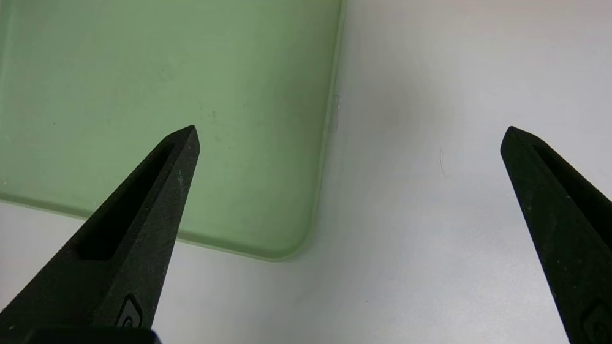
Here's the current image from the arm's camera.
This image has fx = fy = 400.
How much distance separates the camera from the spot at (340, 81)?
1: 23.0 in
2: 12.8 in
2

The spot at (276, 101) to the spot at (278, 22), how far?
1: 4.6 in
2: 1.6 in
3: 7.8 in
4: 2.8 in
4

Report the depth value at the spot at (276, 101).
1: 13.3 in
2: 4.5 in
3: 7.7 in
1

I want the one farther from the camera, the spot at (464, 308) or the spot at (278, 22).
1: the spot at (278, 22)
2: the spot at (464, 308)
1

